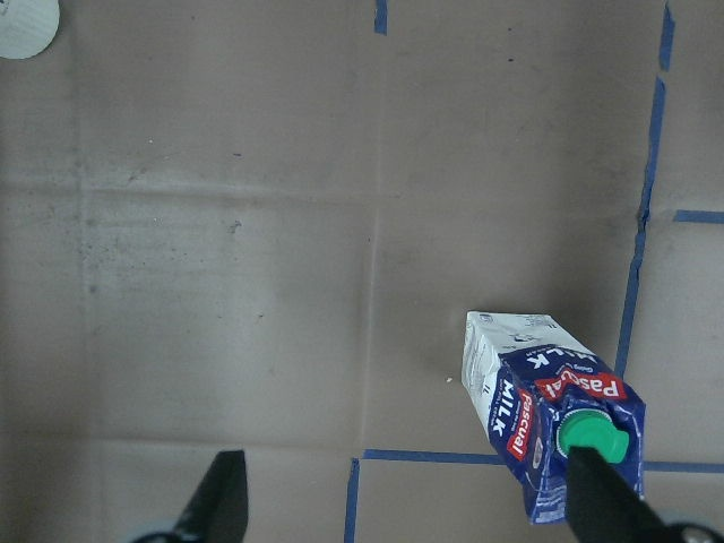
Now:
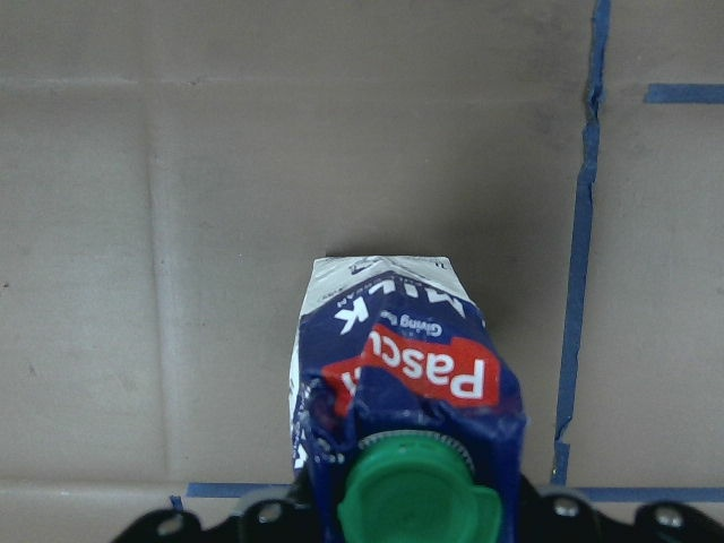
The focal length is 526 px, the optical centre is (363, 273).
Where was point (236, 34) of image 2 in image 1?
[428, 169]
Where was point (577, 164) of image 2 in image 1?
[631, 256]
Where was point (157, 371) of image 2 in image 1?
[353, 375]
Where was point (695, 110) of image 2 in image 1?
[704, 226]
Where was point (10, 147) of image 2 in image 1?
[277, 230]
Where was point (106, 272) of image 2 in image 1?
[328, 310]
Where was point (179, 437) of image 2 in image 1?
[362, 419]
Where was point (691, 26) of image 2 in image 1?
[704, 177]
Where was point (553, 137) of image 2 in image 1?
[617, 239]
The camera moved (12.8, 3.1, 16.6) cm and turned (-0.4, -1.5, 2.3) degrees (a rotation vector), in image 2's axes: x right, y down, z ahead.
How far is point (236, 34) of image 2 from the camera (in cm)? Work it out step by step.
Match in image 1: (428, 169)
Lens distortion: small
With the camera's turn undone = (428, 169) rotated by (0.4, 1.5, -2.3) degrees = (438, 162)
Shift in x = 438 - 236 = 202 px
Pixels from centre = 438 - 363 = 75 px
Depth = (focal length * move right - pixels from centre * move ahead) / shift = (526 * 12.8 - 75 * 16.6) / 202 = (6732.8 - 1245) / 202 = 5487.8 / 202 = 27.2 cm
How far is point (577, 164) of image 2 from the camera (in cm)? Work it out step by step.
Match in image 1: (631, 256)
Lens distortion: small
With the camera's turn undone = (631, 256) rotated by (0.4, 1.5, -2.3) degrees = (648, 241)
Shift in y = 241 - 164 = 77 px
Pixels from centre = 241 - 273 = -32 px
Depth = (focal length * move down - pixels from centre * move ahead) / shift = (526 * 3.1 - (-32) * 16.6) / 77 = (1630.6 - (-531.2)) / 77 = 2161.8 / 77 = 28.1 cm
